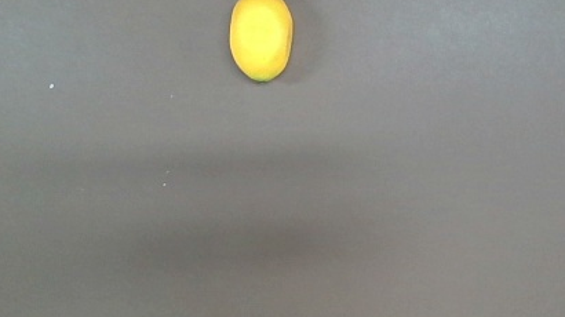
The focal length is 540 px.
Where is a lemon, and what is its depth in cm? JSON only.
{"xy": [261, 28], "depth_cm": 49.5}
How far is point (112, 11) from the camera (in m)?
0.55
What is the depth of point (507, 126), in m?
0.56
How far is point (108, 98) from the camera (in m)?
0.57
